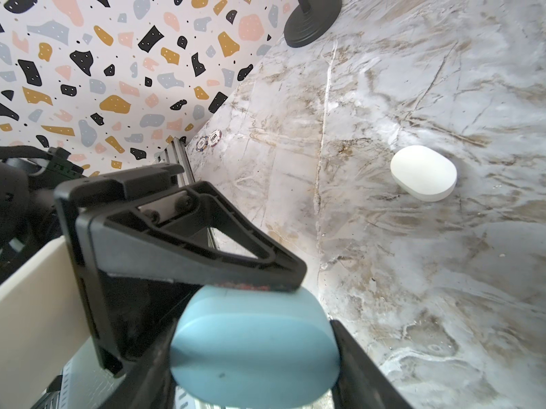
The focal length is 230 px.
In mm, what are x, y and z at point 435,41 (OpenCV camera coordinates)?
(205, -193, 308)

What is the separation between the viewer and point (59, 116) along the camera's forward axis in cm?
46.8

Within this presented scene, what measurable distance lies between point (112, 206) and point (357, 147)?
292 mm

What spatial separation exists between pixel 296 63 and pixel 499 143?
332 mm

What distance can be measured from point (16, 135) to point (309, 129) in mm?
620

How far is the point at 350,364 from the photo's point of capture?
7.5 centimetres

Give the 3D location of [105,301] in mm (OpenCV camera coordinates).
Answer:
(-71, 38, 91)

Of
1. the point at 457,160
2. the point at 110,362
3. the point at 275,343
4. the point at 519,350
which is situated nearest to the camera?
the point at 275,343

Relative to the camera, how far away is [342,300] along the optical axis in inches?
10.19

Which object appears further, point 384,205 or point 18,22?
point 18,22

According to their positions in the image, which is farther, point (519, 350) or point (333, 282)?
point (333, 282)

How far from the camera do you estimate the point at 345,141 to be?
32.6 cm

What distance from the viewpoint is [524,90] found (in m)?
0.24

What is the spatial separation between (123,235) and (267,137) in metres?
0.36

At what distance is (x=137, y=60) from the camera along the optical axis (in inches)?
18.60

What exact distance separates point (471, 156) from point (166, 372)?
304 millimetres

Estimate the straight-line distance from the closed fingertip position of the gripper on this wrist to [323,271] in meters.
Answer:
0.20

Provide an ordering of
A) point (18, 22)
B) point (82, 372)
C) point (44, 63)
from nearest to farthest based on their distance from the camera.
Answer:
point (18, 22), point (44, 63), point (82, 372)

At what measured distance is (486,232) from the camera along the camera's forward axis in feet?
0.72

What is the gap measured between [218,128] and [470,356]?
1.648ft

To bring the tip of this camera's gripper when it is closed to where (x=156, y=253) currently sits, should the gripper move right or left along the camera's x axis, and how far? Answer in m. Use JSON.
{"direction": "left", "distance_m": 0.036}

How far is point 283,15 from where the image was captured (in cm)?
54.4

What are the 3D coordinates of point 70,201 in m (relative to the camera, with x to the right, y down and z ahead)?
(-0.082, -0.001, 0.086)

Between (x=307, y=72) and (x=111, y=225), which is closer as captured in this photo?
(x=111, y=225)

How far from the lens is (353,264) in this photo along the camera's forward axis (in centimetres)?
26.6

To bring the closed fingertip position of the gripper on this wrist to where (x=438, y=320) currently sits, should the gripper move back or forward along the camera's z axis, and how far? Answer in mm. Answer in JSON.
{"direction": "forward", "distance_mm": 119}

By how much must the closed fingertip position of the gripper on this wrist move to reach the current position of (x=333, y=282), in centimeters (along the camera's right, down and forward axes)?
(7.5, 3.3, 17.5)
